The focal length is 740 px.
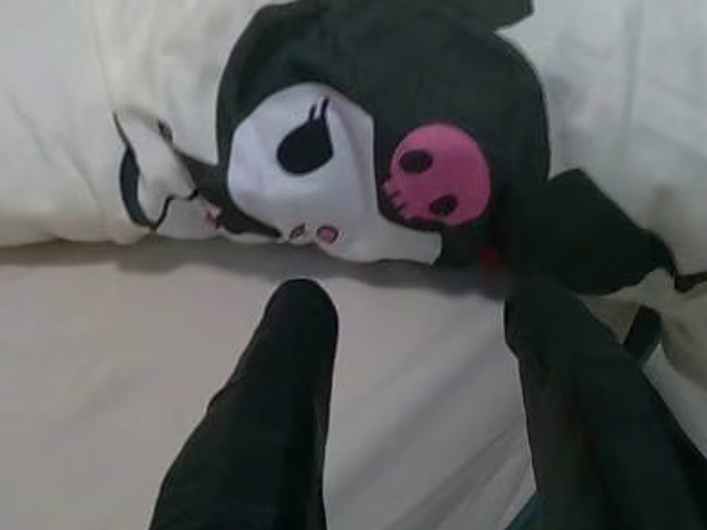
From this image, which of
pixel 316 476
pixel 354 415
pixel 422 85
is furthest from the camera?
pixel 354 415

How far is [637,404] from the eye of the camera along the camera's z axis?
74 mm

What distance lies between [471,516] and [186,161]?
0.195 m

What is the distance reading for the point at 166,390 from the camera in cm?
27.7

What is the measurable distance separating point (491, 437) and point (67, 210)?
201 mm

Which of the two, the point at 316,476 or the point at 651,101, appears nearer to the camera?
the point at 316,476

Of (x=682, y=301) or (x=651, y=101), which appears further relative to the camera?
(x=682, y=301)

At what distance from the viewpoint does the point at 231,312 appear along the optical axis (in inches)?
11.79

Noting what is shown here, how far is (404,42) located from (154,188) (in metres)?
0.108

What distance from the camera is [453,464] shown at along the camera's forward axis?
32.1 cm

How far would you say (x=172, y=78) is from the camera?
0.279 metres

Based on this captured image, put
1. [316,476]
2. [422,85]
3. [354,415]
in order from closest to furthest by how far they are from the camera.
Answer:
[316,476]
[422,85]
[354,415]

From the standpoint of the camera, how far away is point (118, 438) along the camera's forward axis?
0.264 m

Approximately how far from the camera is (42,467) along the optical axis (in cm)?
25.4

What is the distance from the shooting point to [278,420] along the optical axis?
73mm

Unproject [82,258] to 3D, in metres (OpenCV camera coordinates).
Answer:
(-0.112, -0.003, 0.306)

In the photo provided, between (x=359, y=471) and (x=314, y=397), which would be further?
(x=359, y=471)

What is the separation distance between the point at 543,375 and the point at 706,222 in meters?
0.214

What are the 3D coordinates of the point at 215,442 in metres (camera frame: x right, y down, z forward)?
(-0.013, 0.017, 0.072)

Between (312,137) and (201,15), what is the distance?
79 mm

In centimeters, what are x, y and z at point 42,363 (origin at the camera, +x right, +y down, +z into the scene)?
(-11.5, 3.6, 27.8)

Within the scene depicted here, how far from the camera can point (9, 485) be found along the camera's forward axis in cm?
25.0

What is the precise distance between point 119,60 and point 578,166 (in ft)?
0.594
